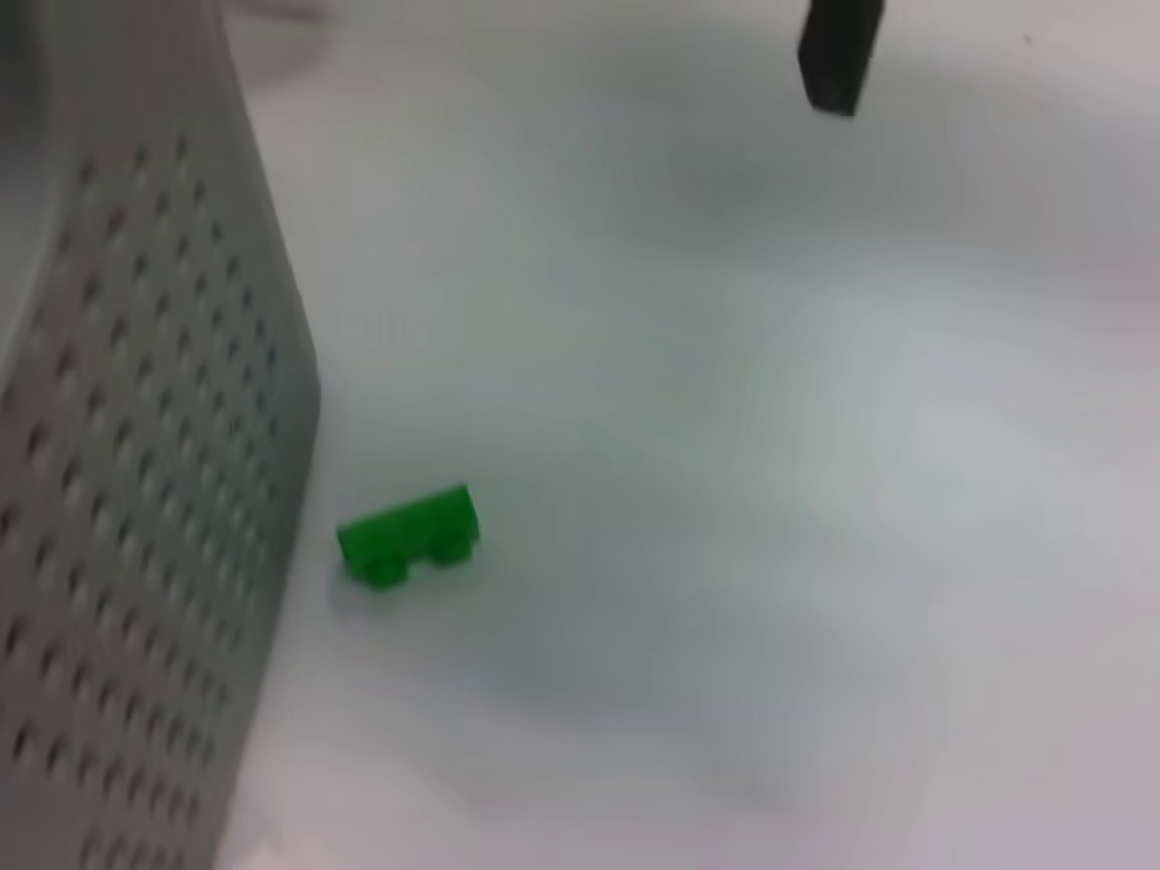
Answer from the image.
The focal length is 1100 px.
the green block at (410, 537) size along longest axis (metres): 0.03
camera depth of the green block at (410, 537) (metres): 0.25
